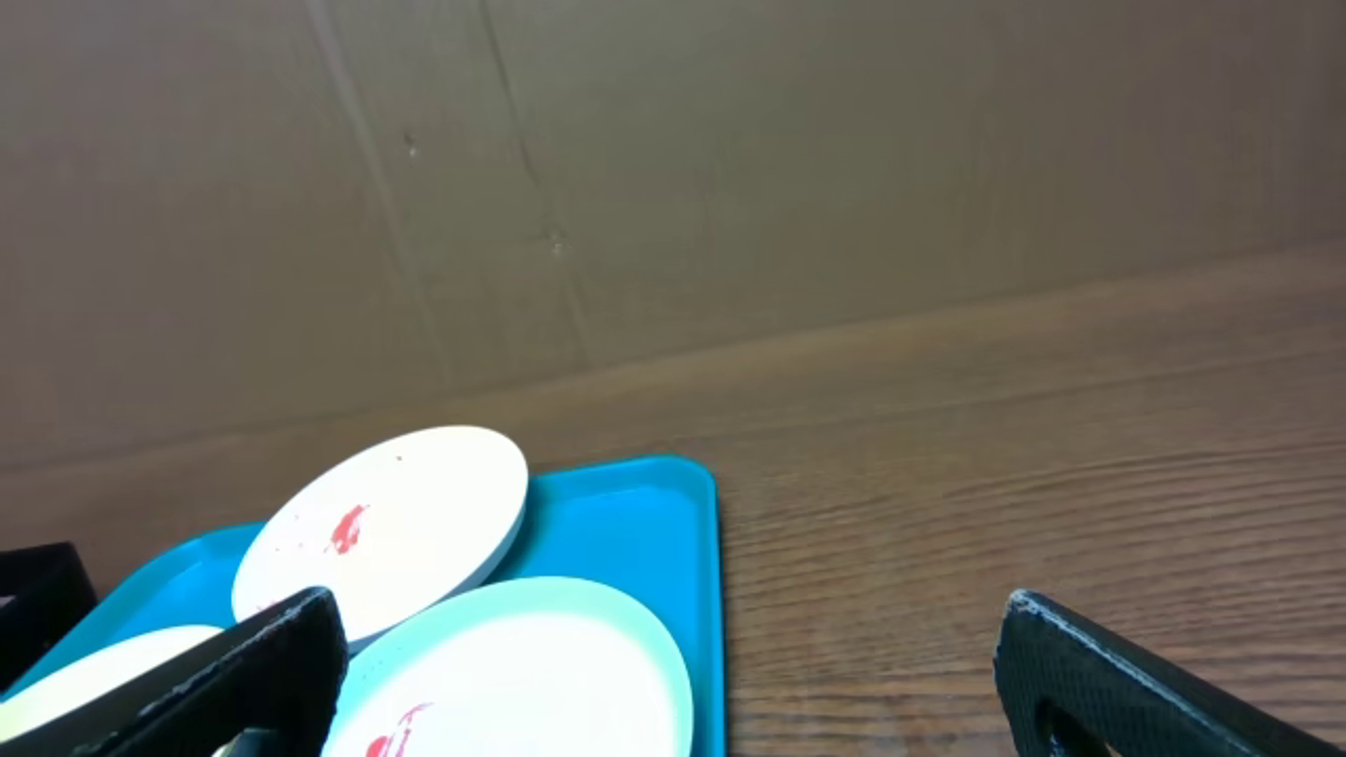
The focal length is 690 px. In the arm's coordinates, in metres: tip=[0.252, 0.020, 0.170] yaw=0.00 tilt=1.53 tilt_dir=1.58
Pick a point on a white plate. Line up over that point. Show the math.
White plate: pixel (394, 533)
Spot straight below the gripper: below the image
Gap right in the image ≈ -0.229 m
Gap up in the image ≈ 0.284 m
Image right, in the arm's axes = (cos(yaw), sin(yaw)) = (cos(0.00), sin(0.00)) = (1.000, 0.000)
Image up, in the arm's axes = (-sin(yaw), cos(yaw)) = (0.000, 1.000)
Move = gap right * image right + gap up * image up = -0.229 * (1.000, 0.000) + 0.284 * (0.000, 1.000) = (-0.229, 0.284) m
Target = tip + move = (0.252, 0.020) + (-0.229, 0.284) = (0.023, 0.304) m
Length of the move = sqrt((-0.229)^2 + 0.284^2) = 0.365 m
Lined up already (within 0.02 m)? 0.365 >= 0.02, so no
